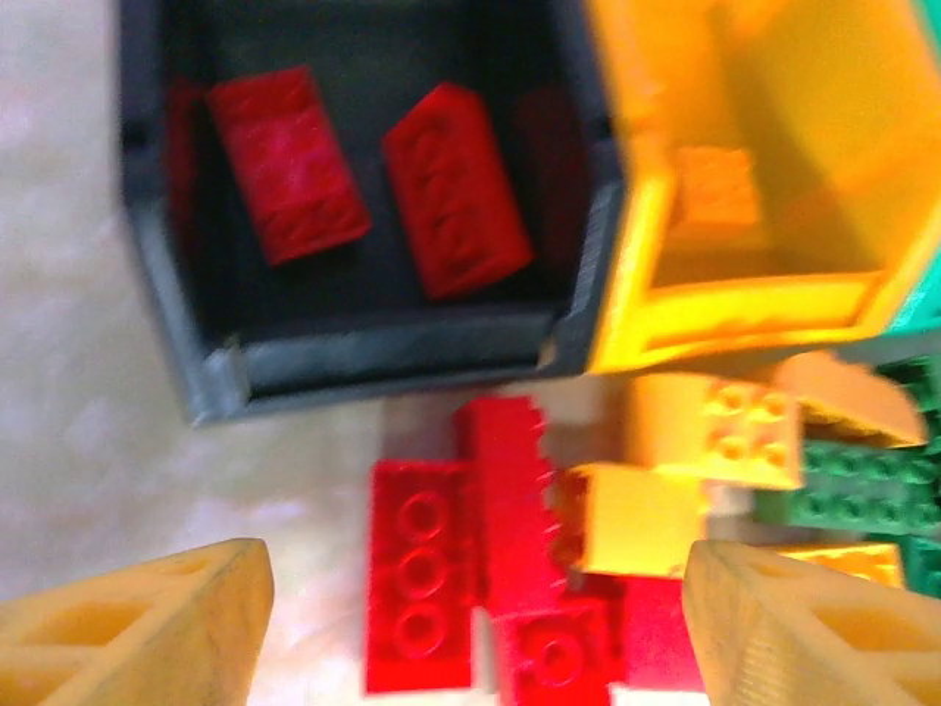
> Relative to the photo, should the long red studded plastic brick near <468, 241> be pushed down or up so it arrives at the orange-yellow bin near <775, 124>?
Up
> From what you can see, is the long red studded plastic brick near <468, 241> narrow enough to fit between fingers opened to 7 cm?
Yes
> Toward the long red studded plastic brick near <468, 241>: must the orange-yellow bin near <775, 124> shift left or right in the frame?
Left
